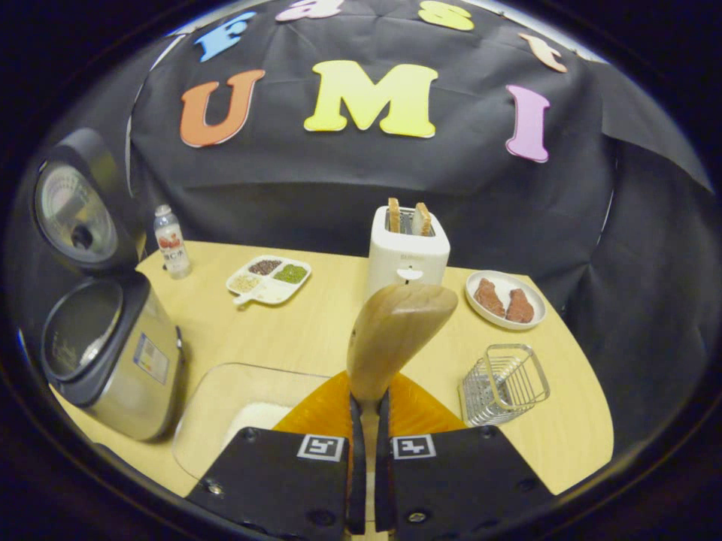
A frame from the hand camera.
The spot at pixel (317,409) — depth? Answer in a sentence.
The spot at pixel (317,409) lies at roughly 9.3 centimetres from the camera.
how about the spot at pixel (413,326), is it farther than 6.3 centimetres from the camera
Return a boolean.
True
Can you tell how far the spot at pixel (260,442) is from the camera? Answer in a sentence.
From the lens, the spot at pixel (260,442) is about 5.7 centimetres away.
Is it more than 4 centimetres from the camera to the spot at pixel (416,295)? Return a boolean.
True
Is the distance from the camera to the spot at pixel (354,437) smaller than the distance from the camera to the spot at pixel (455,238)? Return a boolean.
True
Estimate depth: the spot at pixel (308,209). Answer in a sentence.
The camera is separated from the spot at pixel (308,209) by 66.9 centimetres.
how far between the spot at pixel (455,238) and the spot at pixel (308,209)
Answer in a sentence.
The spot at pixel (455,238) and the spot at pixel (308,209) are 45.1 centimetres apart.
